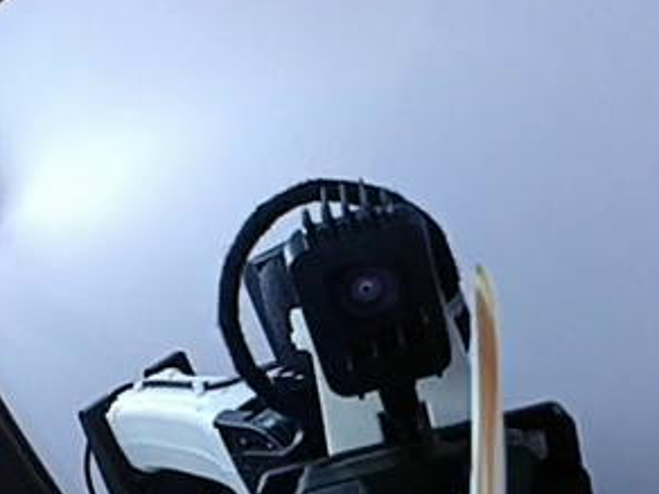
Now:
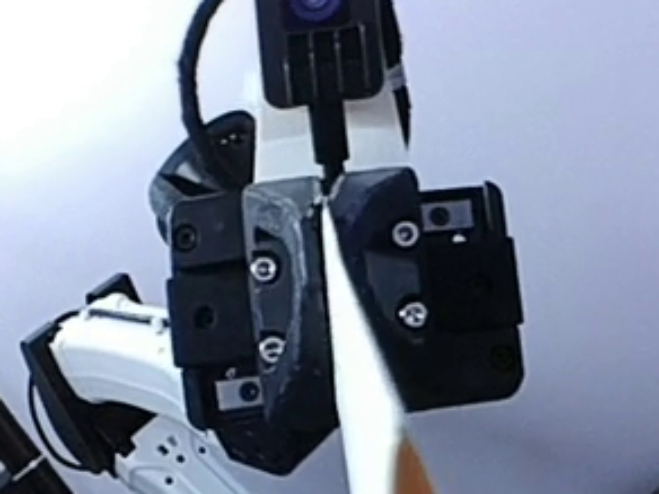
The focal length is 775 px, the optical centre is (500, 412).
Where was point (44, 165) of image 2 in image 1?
[105, 271]
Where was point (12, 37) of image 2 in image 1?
[78, 148]
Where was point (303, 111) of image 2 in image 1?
moved
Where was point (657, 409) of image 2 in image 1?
out of view
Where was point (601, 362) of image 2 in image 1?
[627, 471]
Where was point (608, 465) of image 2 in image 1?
out of view
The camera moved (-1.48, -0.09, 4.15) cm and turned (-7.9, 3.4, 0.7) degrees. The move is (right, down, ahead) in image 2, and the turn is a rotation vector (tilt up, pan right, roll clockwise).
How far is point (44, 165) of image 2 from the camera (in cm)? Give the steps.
Same point in image 1: (105, 271)
Lens distortion: too large to triangulate
Depth ≈ 60.4 cm
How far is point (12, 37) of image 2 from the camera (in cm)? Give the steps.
Same point in image 1: (78, 148)
Lens distortion: too large to triangulate
Depth ≈ 56.2 cm
